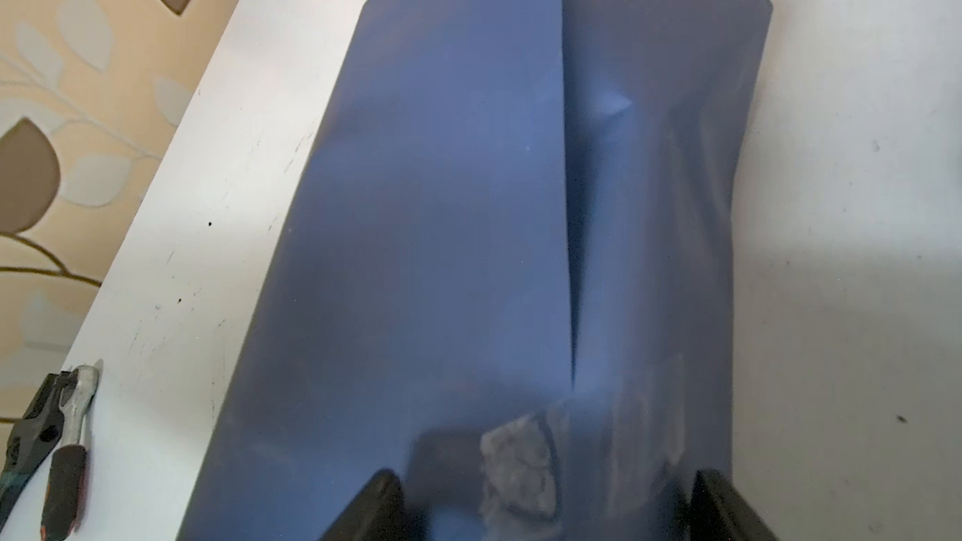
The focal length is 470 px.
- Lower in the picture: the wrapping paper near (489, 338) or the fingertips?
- The fingertips.
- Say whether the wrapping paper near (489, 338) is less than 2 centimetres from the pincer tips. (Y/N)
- N.
